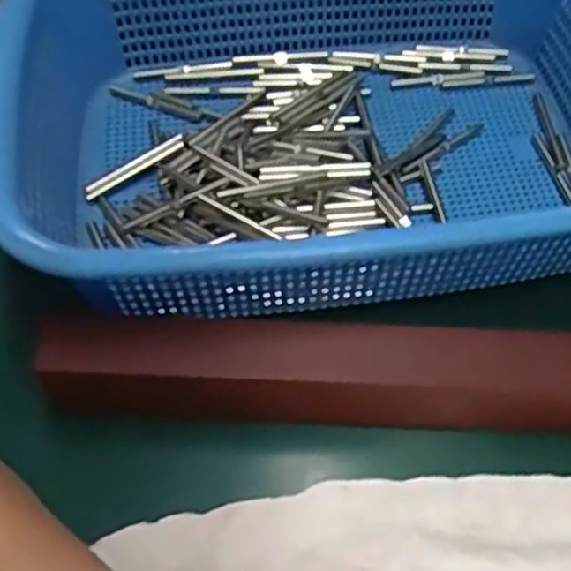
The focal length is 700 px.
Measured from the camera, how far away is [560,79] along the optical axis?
0.362 meters

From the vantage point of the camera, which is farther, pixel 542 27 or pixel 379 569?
pixel 542 27

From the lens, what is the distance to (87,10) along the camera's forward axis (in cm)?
35.6

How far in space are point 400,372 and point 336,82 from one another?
0.627ft

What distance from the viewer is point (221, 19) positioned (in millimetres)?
382

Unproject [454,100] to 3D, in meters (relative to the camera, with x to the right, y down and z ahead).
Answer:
(0.092, -0.101, 0.378)

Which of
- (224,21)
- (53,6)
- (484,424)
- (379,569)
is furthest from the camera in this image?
(224,21)

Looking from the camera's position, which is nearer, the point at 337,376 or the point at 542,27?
the point at 337,376

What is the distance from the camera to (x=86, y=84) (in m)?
0.378

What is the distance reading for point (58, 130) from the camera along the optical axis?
35.1cm

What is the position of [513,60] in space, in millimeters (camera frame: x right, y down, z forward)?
(129, -127, 391)

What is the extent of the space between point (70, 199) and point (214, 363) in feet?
0.447

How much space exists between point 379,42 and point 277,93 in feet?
0.236

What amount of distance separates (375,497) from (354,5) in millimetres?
264

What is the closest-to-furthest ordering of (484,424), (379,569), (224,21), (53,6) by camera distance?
(379,569), (484,424), (53,6), (224,21)

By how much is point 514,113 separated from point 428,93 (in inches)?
1.89

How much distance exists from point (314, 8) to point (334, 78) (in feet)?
0.130

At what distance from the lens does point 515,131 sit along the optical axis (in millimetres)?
366

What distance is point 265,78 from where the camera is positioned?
389mm

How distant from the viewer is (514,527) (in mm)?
255

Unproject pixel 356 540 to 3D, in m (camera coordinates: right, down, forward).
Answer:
(0.027, 0.094, 0.253)

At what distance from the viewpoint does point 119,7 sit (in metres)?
0.367
